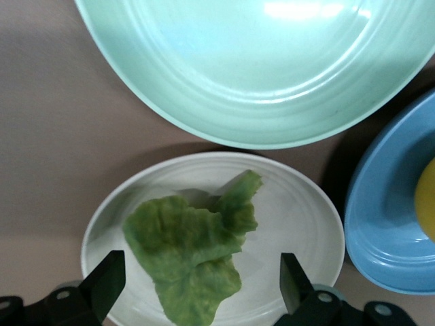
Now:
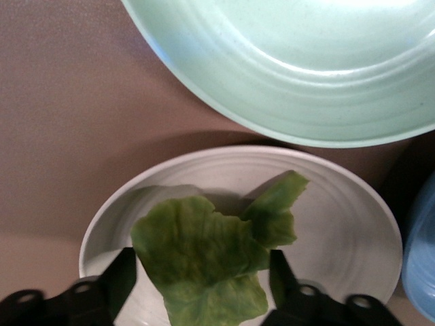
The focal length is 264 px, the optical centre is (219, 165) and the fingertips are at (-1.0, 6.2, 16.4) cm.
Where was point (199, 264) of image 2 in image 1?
[179, 249]
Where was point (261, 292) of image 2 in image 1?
[235, 273]
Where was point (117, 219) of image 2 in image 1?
[112, 216]
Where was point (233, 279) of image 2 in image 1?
[210, 262]
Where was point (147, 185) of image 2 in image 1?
[134, 189]
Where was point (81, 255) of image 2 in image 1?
[83, 249]
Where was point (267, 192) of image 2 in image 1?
[231, 189]
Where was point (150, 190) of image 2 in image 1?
[137, 192]
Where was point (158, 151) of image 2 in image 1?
[141, 162]
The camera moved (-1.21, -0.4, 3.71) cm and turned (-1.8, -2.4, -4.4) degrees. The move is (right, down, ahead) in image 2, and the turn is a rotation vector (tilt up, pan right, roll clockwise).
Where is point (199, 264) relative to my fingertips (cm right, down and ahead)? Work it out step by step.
In image 1: (179, 249)
Lens distortion: small
With the camera's turn undone = (179, 249) rotated by (1.8, 2.4, 4.4) degrees = (185, 237)
Parallax in y = 237 − 264 = -27 px
Pixels from centre = 237 − 165 = 72 px
Depth = (focal length × move down − pixels from centre × move ahead) ÷ parallax = (264 × (-0.4) − 72 × 3.71) ÷ (-27) = (-105.6 − 267.12) ÷ (-27) = -372.72 ÷ (-27) = 13.8 cm
Right of the camera = (x − centre x) × depth ÷ focal length = (199 − 219) × 13.8 ÷ 264 = -1.0 cm
Down from the camera = (y − centre y) × depth ÷ focal length = (264 − 165) × 13.8 ÷ 264 = 5.2 cm
From the fingertips = (right, down, depth) − fingertips = (-1.0, 5.2, 13.8) − (-1.0, 6.2, 16.4) = (0.0, -1.0, -2.6) cm
Is that point where the fingertips would close? maybe
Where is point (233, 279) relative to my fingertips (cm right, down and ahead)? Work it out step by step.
In image 1: (210, 262)
Lens distortion: small
With the camera's turn undone = (210, 262) rotated by (1.8, 2.4, 4.4) degrees = (214, 252)
Parallax in y = 252 − 279 = -27 px
Pixels from centre = 252 − 165 = 87 px
Depth = (focal length × move down − pixels from centre × move ahead) ÷ parallax = (264 × (-0.4) − 87 × 3.71) ÷ (-27) = (-105.6 − 322.77) ÷ (-27) = -428.37 ÷ (-27) = 15.9 cm
Right of the camera = (x − centre x) × depth ÷ focal length = (233 − 219) × 15.9 ÷ 264 = 0.8 cm
Down from the camera = (y − centre y) × depth ÷ focal length = (279 − 165) × 15.9 ÷ 264 = 6.9 cm
From the fingertips = (right, down, depth) − fingertips = (0.8, 6.9, 15.9) − (-1.0, 6.2, 16.4) = (1.8, 0.7, -0.5) cm
Is that point where the fingertips would close? yes
